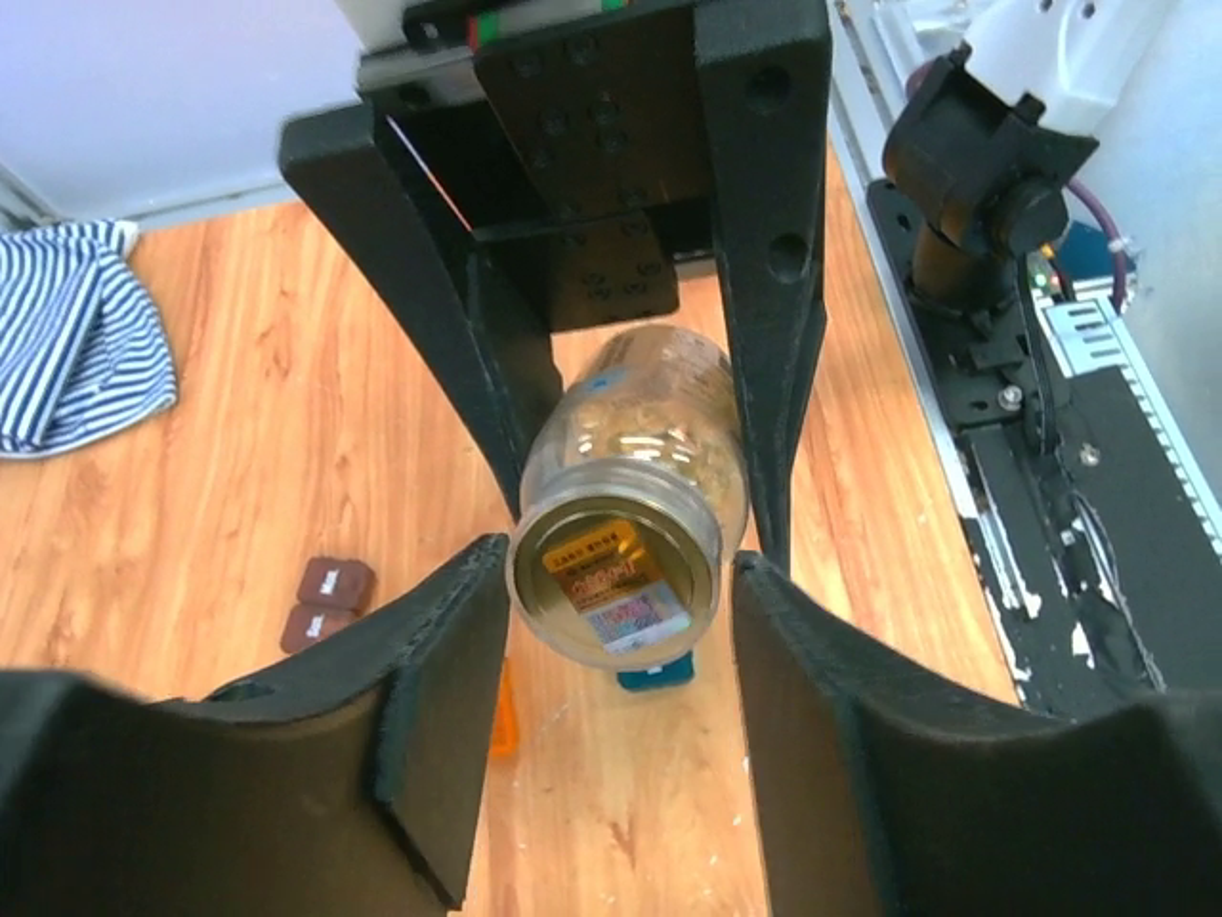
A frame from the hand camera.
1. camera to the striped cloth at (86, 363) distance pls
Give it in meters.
I'd say 0.57 meters.
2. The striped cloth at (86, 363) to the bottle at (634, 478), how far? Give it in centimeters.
Best guess: 61 centimeters.
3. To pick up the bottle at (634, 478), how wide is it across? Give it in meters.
I'd say 0.05 meters.
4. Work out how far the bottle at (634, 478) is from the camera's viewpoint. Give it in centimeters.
13 centimeters.
